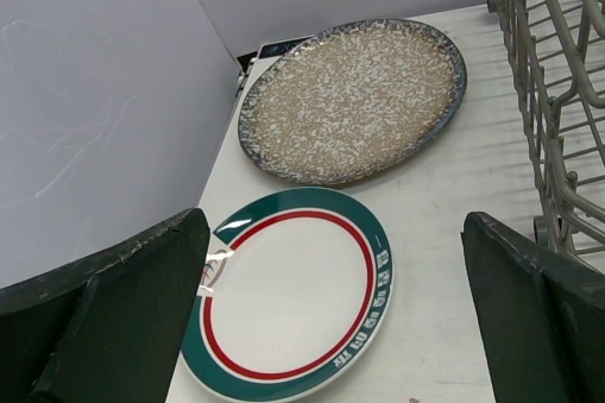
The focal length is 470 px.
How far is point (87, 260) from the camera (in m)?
0.100
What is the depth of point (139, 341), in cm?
10.4
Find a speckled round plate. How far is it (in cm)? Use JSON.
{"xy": [354, 99], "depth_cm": 55.0}
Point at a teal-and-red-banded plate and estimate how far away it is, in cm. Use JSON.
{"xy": [289, 309], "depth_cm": 39.5}
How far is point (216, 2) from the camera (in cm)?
65.7
